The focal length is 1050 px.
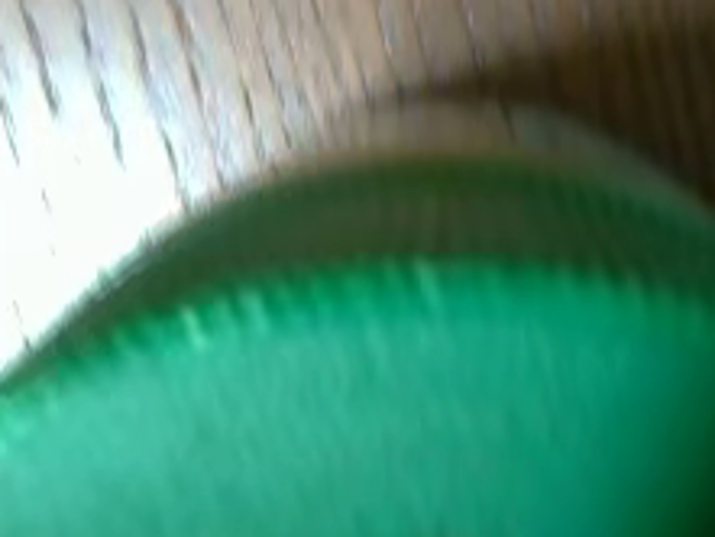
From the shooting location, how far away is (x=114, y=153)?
0.417 feet

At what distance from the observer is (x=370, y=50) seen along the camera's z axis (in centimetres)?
12.1

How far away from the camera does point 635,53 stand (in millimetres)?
118

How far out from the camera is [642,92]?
119mm

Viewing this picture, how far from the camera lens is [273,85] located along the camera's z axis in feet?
0.40

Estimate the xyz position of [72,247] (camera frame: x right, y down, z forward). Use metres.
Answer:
(-0.032, -0.003, 0.130)

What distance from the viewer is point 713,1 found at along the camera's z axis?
0.12m

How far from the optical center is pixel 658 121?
11.9cm

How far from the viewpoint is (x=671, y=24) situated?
0.12 meters

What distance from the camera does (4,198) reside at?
130 millimetres
